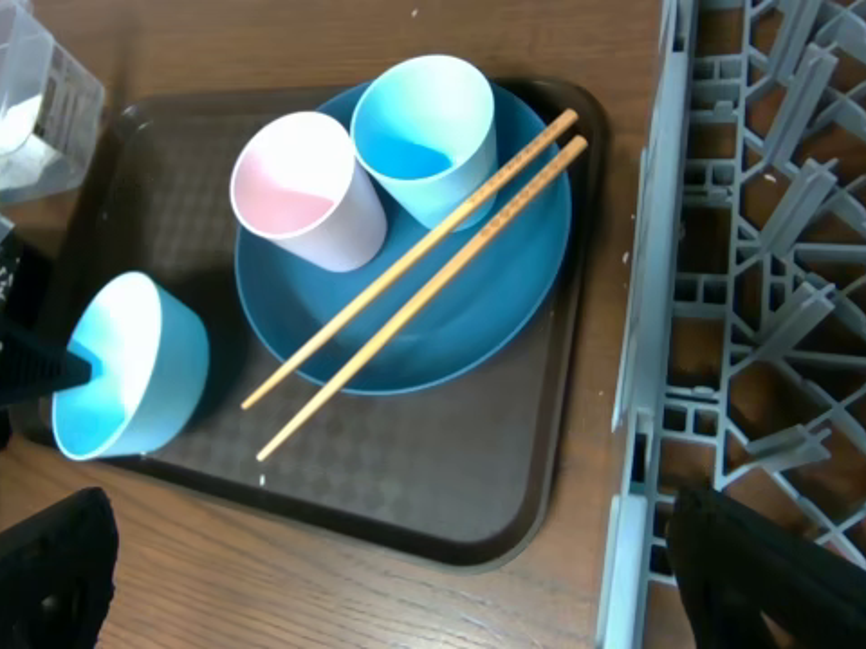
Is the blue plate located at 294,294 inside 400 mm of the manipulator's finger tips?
yes
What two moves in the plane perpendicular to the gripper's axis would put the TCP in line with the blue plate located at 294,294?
57 mm left; 72 mm down
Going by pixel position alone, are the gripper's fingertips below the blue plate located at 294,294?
yes
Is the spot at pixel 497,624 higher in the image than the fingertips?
no
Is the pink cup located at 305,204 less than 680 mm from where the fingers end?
yes
